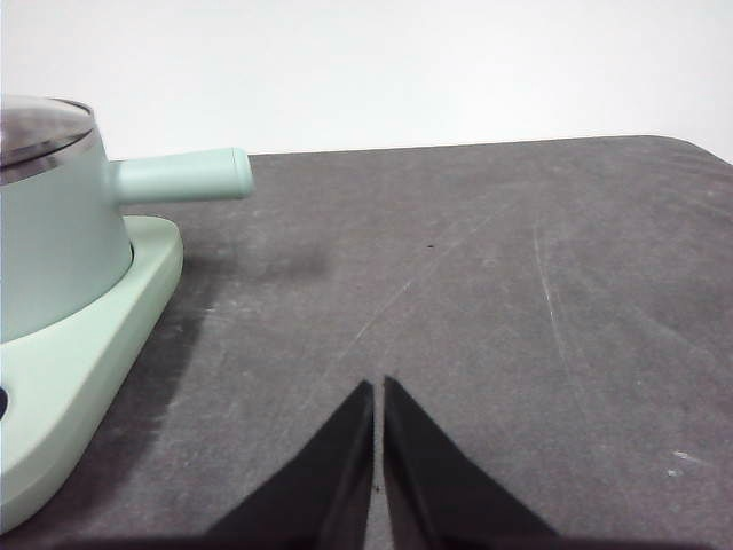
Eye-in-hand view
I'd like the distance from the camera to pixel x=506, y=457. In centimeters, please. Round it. ~26 centimetres
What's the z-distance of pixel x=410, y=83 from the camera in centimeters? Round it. ~67 centimetres
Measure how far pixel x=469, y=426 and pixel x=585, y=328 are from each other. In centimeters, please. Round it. ~13 centimetres
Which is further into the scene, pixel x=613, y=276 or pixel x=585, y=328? Pixel x=613, y=276
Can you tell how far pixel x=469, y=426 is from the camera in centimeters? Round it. ~28 centimetres
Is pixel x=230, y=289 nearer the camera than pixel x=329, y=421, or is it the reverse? Pixel x=329, y=421
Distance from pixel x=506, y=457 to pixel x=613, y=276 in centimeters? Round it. ~21 centimetres
